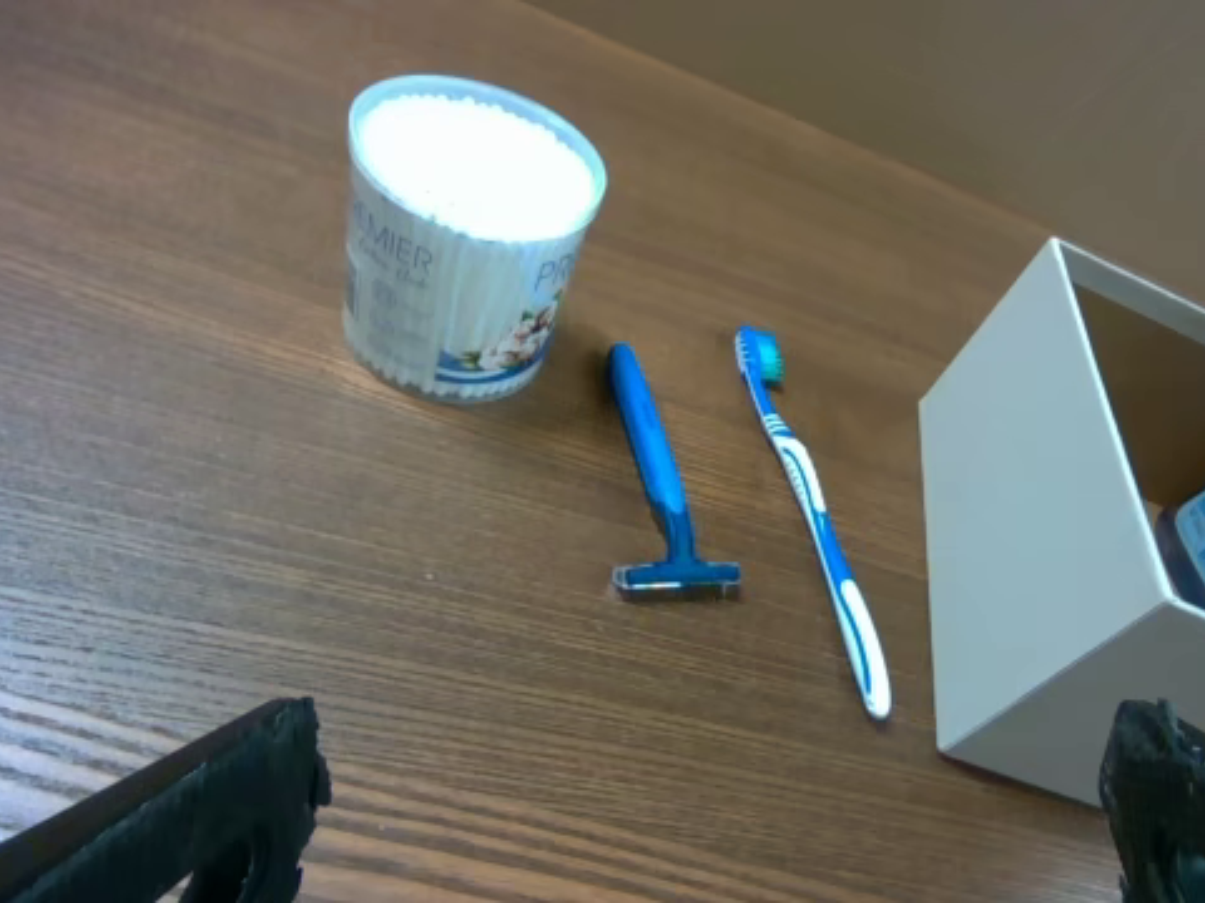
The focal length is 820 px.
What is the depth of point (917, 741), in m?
0.27
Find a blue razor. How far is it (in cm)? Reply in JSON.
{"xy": [679, 578], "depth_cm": 26.8}
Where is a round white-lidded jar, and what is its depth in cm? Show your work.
Location: (478, 174)
Edges: (471, 400), (479, 84)
Span in the image = √((479 - 471)² + (400 - 84)²) = 316 px
True span ≈ 10.7 cm
Depth = focal length · true span / span in the image = 820 · 10.7 / 316 = 27.8 cm
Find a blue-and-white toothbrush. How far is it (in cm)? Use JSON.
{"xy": [756, 342], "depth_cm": 36.7}
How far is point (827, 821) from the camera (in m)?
0.24
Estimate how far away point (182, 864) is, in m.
0.07
